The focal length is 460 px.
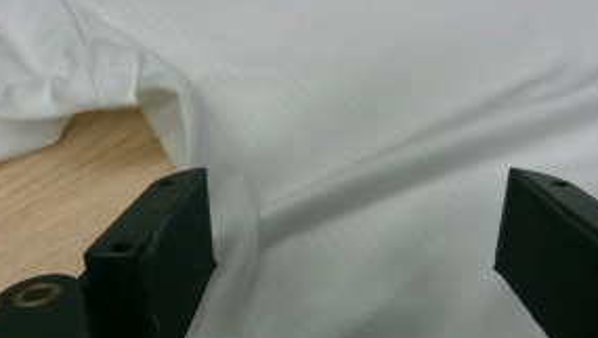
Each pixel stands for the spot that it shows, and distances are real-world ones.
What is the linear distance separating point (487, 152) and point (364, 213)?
43mm

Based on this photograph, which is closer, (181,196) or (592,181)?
(181,196)

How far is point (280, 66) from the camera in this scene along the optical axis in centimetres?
14.9

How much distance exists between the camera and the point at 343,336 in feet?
0.382

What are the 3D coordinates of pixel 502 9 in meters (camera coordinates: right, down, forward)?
(0.070, -0.054, 0.155)

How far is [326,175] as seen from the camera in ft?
0.440

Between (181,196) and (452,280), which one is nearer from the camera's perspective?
(181,196)

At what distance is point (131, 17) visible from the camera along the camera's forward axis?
158mm

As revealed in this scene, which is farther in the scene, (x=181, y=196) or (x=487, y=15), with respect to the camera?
(x=487, y=15)

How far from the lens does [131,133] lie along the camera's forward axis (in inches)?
5.56

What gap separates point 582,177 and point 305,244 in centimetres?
8.5

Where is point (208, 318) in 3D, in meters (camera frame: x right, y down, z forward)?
(-0.024, 0.040, 0.119)

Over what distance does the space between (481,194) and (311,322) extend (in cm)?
6.1

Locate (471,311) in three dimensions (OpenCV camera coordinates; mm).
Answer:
(46, 38, 118)

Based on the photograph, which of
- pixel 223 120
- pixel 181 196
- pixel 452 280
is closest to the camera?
pixel 181 196

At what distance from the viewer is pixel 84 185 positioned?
135mm

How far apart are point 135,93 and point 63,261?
50 mm

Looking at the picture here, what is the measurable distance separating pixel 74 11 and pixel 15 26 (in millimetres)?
19

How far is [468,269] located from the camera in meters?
0.122

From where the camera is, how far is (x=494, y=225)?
127 millimetres

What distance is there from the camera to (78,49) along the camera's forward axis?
150 mm

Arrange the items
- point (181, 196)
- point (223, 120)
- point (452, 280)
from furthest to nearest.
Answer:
1. point (223, 120)
2. point (452, 280)
3. point (181, 196)

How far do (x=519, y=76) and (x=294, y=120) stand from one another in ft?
0.242
